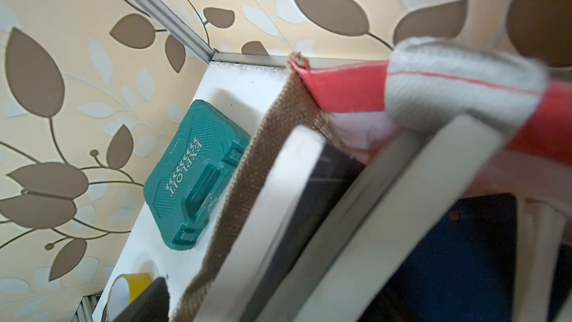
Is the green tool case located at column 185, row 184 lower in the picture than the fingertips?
No.
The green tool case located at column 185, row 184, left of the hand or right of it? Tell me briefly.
Pretty sure it's left.
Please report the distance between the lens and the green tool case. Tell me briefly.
Roughly 45.0 centimetres.
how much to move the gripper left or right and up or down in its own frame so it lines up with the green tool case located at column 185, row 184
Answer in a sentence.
Move the gripper 15.0 centimetres to the left and 15.1 centimetres down.
